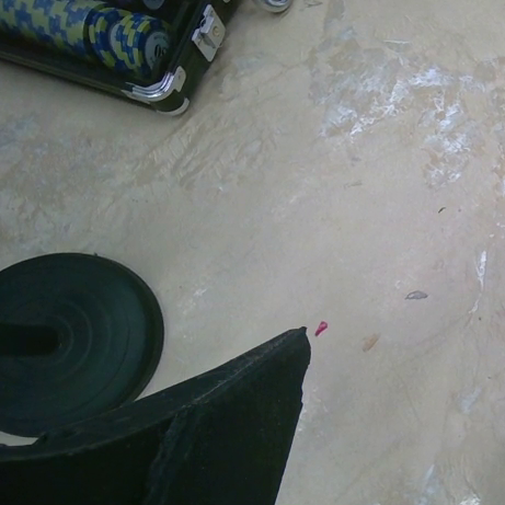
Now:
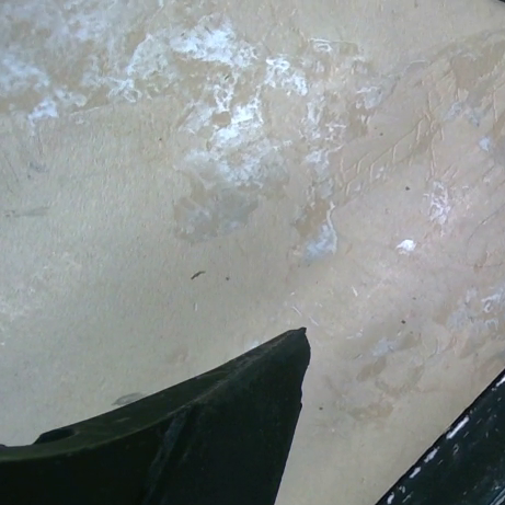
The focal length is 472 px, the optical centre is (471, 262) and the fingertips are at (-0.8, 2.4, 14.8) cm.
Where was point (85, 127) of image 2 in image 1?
[374, 134]
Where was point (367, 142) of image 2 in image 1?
out of view
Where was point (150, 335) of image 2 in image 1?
[420, 251]
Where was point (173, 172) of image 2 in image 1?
[419, 150]
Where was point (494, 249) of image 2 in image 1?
out of view
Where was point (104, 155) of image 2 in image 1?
[384, 146]
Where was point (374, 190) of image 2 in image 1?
out of view
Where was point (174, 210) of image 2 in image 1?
[423, 172]
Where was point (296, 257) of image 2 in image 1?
[499, 192]
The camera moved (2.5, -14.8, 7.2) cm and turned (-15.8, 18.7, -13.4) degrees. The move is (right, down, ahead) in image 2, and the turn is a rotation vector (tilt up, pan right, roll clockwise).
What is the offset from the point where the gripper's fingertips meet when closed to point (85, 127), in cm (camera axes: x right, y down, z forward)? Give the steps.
In image 1: (374, 134)
Lens distortion: small
Corrected for the turn = (374, 134) rotated by (15.8, -18.7, 13.4) degrees = (229, -98)
Shift in y = -98 - 127 = -225 px
Pixels from centre = -98 - 262 = -360 px
Depth = (focal length * move down - pixels from centre * move ahead) / shift = (472 * (-14.8) - (-360) * 7.2) / (-225) = (-6985.6 - (-2592)) / (-225) = -4393.6 / (-225) = 19.5 cm
Right of the camera ~ -16.2 cm
Down from the camera ~ -5.7 cm
Offset = (right, down, depth) - fingertips = (-16.2, -5.7, 19.5) - (-0.8, 2.4, 14.8) = (-15.4, -8.1, 4.7) cm
Between the fingers? no
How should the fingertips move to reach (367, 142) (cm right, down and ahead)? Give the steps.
In image 1: out of view, so can't triangulate
Depth by eye ~ 24.9 cm
Right of the camera = (x - centre x) * depth / focal length = (367 - 471) * 24.9 / 472 = -5.5 cm
Down from the camera = (y - centre y) * depth / focal length = (142 - 262) * 24.9 / 472 = -6.3 cm
Offset = (right, down, depth) - fingertips = (-5.5, -6.3, 24.9) - (-0.8, 2.4, 14.8) = (-4.7, -8.7, 10.1) cm
Between the fingers? no
